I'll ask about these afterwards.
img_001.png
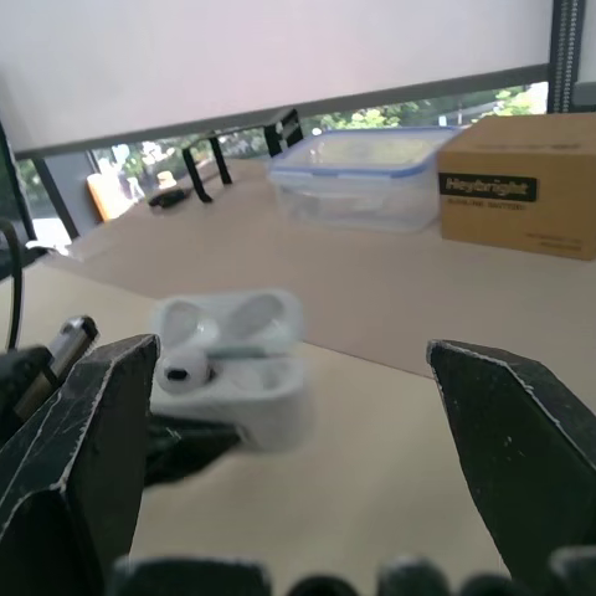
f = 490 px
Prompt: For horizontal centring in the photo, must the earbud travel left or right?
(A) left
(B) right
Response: (B)

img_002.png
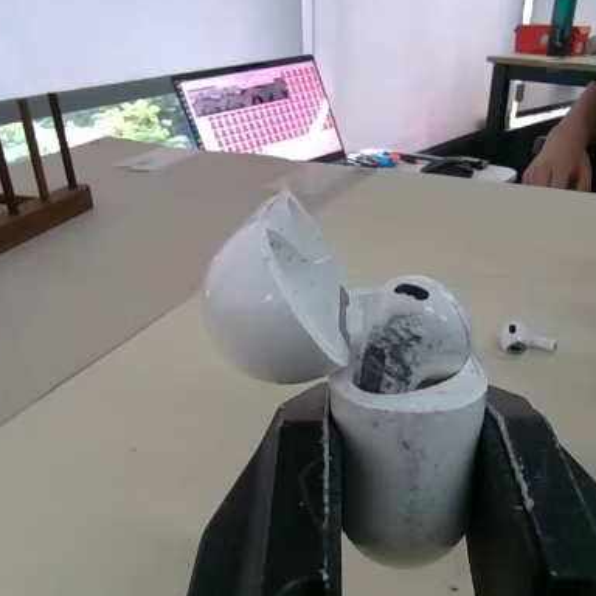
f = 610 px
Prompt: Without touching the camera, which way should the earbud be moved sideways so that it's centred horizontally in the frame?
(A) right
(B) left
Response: (B)

